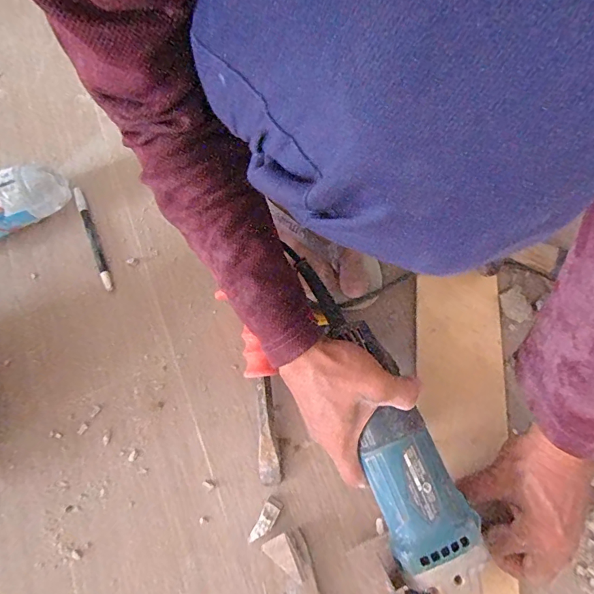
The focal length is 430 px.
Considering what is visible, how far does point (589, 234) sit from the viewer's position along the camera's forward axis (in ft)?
0.969

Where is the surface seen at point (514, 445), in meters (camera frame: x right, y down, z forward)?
(0.182, 0.123, 0.367)

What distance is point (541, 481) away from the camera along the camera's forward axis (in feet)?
1.109

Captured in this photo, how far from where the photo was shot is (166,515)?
0.431m

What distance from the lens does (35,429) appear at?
0.457 m

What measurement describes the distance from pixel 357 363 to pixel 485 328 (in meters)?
0.202

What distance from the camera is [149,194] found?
1.767ft

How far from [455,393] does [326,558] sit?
0.196 metres

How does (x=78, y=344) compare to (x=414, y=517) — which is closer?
(x=414, y=517)

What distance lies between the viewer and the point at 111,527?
1.405ft

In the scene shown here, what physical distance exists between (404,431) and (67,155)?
53.1 centimetres

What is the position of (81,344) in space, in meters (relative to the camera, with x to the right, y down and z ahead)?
(-0.237, 0.051, 0.481)

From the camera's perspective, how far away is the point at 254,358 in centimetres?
43.4

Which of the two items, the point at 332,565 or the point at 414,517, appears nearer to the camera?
the point at 414,517

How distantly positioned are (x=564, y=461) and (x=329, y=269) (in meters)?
0.268

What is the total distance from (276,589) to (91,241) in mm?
414

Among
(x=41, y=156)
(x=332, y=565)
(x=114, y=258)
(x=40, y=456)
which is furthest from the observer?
(x=41, y=156)

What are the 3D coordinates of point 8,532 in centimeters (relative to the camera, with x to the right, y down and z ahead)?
(-27.4, 22.3, 42.8)

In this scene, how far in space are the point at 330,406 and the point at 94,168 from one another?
436 millimetres

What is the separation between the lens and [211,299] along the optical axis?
1.604 feet

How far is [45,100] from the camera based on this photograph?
23.51 inches

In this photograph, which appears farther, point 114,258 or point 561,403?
point 114,258

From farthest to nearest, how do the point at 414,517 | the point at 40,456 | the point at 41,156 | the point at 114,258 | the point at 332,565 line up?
the point at 41,156
the point at 114,258
the point at 40,456
the point at 332,565
the point at 414,517
